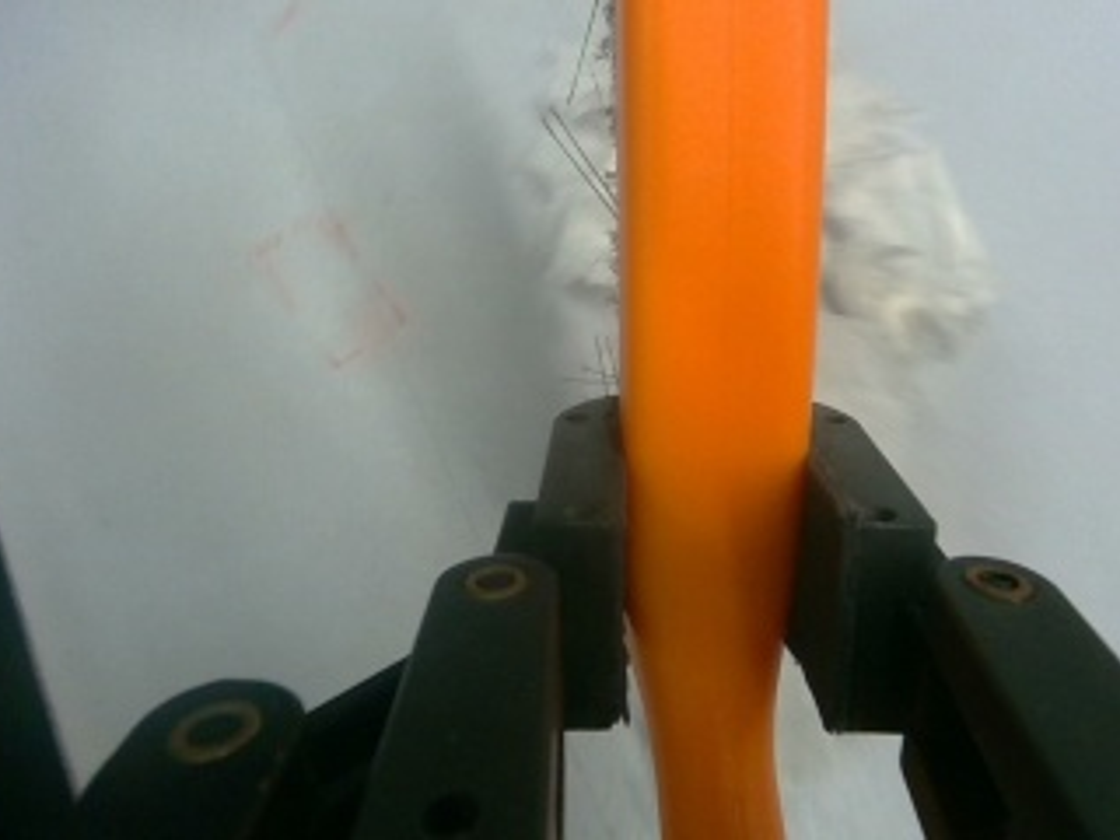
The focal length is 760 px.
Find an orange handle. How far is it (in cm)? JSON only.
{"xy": [719, 57], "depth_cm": 7.7}
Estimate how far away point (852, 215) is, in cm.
23.2
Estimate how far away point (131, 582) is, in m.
0.191
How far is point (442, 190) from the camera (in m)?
0.226
